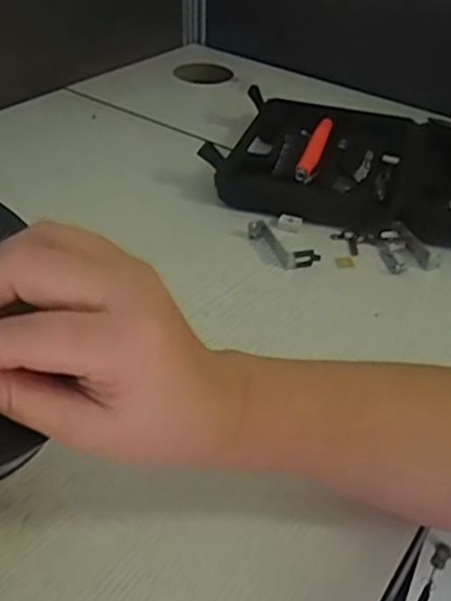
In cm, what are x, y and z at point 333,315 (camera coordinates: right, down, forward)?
(8.1, 1.1, 49.5)

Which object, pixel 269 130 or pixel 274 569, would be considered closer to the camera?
pixel 274 569

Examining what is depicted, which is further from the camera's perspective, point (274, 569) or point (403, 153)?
point (403, 153)

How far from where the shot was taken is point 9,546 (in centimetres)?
34.9

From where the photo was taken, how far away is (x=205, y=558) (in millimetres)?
341

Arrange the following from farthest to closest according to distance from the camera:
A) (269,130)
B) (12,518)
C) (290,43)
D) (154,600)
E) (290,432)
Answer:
(290,43) → (269,130) → (12,518) → (154,600) → (290,432)

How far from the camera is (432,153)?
2.065ft

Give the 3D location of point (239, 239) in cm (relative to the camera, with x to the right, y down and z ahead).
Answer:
(1.3, -5.2, 56.8)

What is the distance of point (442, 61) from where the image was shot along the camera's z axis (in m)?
0.74

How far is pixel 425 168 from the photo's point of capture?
0.62 metres

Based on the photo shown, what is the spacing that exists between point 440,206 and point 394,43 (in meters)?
0.28

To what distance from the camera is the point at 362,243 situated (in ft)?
1.84

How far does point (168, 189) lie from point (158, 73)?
0.957 feet

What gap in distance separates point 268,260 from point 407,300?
0.380 feet

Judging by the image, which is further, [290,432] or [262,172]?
[262,172]

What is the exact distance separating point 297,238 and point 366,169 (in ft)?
0.40

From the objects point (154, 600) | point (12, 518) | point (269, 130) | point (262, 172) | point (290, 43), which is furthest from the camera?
point (290, 43)

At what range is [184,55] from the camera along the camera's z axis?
0.90 m

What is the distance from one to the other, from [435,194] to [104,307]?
1.447ft

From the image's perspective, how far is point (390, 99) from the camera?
2.664 ft

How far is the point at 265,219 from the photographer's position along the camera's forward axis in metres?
0.58

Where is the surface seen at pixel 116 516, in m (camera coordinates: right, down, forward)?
(-0.055, 0.110, 0.360)

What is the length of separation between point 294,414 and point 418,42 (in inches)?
23.97
